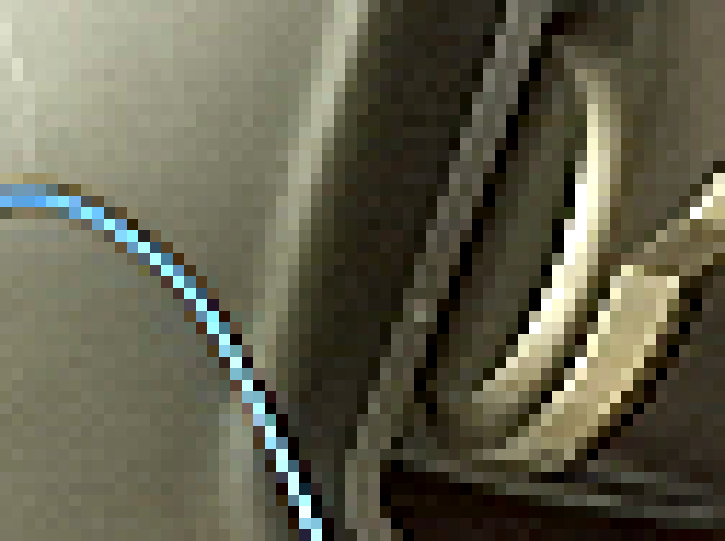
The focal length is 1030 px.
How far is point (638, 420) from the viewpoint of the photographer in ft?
0.804

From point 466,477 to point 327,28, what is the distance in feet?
0.535

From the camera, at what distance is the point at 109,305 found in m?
0.290

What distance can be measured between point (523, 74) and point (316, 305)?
87 millimetres

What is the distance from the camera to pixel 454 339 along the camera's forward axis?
0.914ft

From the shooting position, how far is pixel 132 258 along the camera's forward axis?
29.0 cm

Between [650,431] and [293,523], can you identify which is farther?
[293,523]

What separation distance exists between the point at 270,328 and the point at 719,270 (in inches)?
5.09

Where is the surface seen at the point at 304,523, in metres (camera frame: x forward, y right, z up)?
(0.296, -0.017, -0.074)

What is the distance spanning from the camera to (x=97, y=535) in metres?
0.297

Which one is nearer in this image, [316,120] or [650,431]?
[650,431]

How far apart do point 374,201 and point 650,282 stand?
0.294 ft

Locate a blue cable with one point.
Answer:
[17, 201]

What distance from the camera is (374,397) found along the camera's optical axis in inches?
11.21

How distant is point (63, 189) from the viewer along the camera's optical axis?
0.930 feet

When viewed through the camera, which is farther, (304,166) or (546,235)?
(304,166)

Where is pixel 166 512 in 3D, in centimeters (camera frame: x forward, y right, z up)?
(30.2, -5.7, -7.2)

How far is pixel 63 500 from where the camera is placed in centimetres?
29.4
